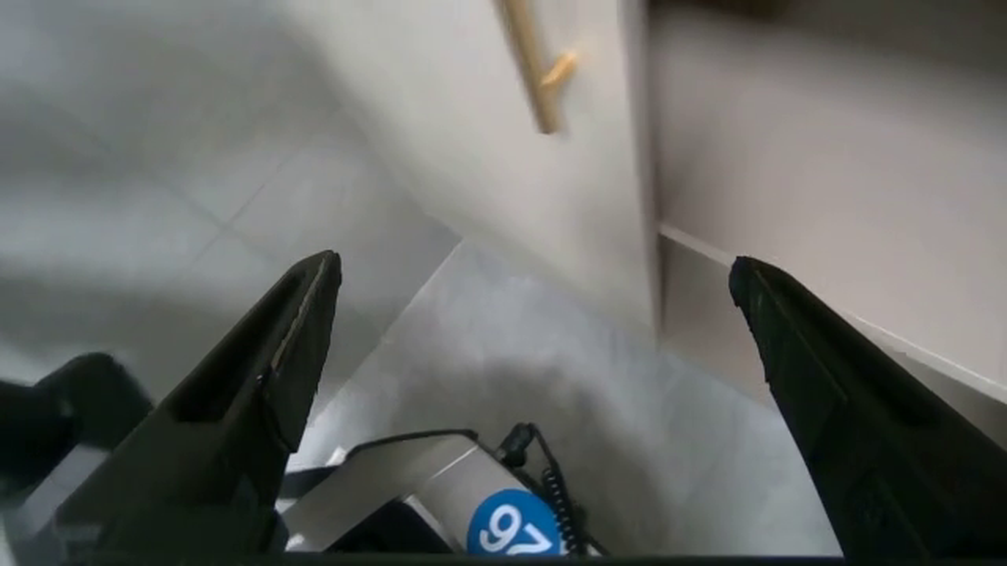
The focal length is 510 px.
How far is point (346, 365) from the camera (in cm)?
96.4
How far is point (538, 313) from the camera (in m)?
0.859
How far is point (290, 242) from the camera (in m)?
0.763
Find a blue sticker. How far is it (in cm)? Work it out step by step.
Pixel: (512, 527)
Edges: (471, 521), (556, 521)
Span in pixels = 556 − 471 = 85 px
True span ≈ 9.0 cm
Distance from the camera = focal length × true span ÷ span in pixels = 510 × 9.0 ÷ 85 = 54.0 cm
